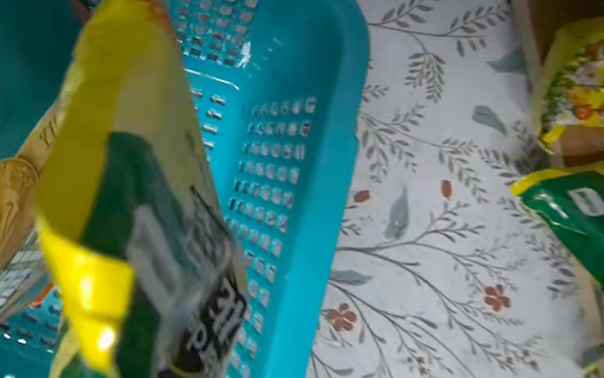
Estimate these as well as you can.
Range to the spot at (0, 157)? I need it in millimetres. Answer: Approx. 142 millimetres.
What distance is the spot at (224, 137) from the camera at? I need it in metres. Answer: Approx. 0.32 metres.
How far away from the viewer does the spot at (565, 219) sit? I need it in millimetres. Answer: Approx. 331 millimetres.
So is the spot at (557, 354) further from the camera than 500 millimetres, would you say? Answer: Nope.
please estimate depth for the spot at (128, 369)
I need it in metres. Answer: Approx. 0.07 metres.
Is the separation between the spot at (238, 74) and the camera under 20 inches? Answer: Yep.
